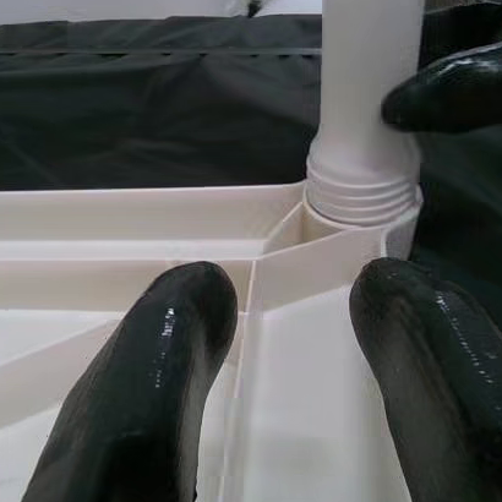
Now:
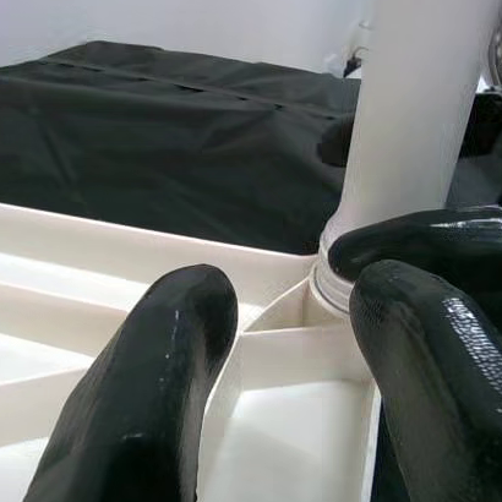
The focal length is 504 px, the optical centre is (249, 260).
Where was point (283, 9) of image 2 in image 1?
out of view
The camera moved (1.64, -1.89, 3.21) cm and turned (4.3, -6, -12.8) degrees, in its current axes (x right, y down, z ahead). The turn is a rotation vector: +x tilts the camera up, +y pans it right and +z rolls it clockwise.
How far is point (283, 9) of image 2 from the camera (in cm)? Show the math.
In image 1: out of view, so can't triangulate
Depth: about 87.4 cm
